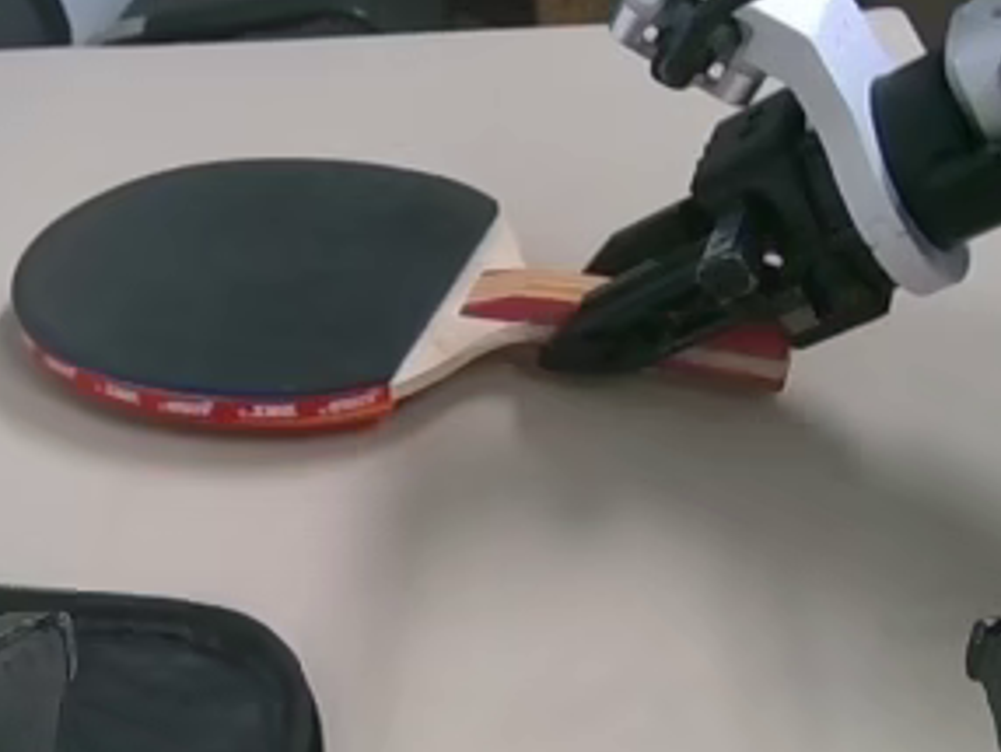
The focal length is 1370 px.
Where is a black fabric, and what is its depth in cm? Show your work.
Pixel: (222, 274)
Endpoints: (15, 278), (456, 278)
Apparent size = 456 - 15 = 441 px
Actual size ≈ 16.4 cm
Distance from the camera = focal length * actual size / apparent size = 1370 * 16.4 / 441 = 50.9 cm
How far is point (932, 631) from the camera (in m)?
0.330
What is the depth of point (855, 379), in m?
0.414
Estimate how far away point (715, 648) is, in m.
0.334
